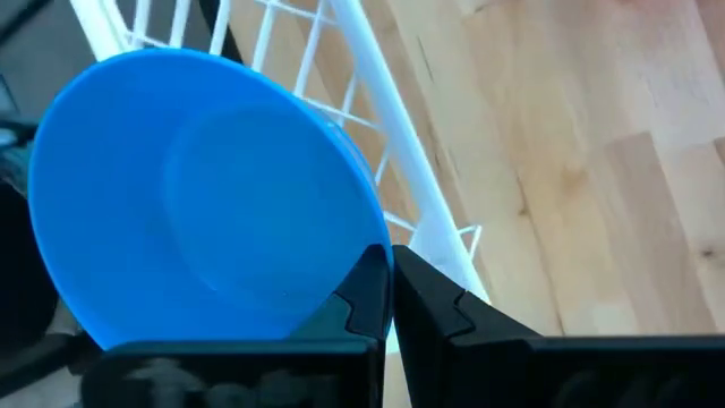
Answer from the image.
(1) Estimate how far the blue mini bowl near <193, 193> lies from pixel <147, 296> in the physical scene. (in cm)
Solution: 4.3 centimeters
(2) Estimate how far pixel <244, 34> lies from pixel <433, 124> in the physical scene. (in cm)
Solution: 19.1 centimeters
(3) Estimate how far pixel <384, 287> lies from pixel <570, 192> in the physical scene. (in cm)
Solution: 24.4 centimeters
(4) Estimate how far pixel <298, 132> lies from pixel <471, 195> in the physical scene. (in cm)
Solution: 20.1 centimeters
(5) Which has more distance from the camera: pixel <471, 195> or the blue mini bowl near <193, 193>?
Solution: pixel <471, 195>
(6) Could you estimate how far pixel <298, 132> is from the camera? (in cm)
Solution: 12.6 centimeters
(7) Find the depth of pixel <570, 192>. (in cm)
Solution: 27.1 centimeters
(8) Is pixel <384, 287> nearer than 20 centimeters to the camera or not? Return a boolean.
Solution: true
